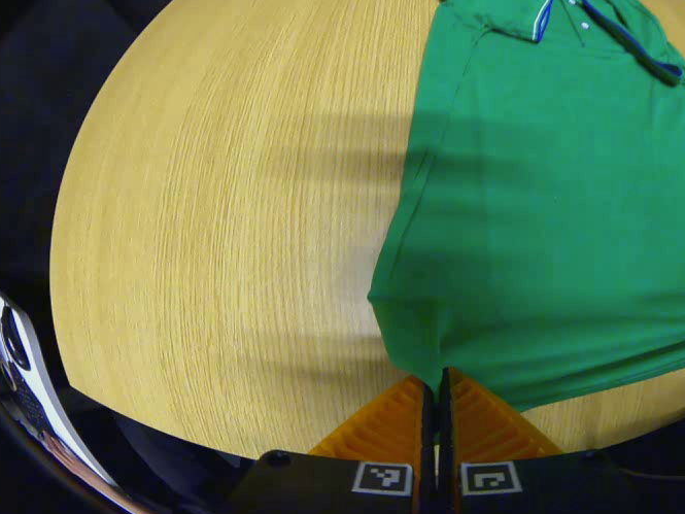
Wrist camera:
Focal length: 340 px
Point (251, 118) is farther from the camera than point (420, 435) by 5.5 in.
The estimated distance from point (417, 229) to point (558, 175) is 4.3 in.
The range from the camera to point (558, 175) is 7.3 in.
The image puts point (206, 274) at a depth of 8.8 in.
Relative to the camera, point (534, 92) sits at a depth of 7.9 in.
As far as I can tell, point (241, 43) is 10.0 in from the camera.
The distance between the camera and point (417, 229) comes out to 7.9 in.
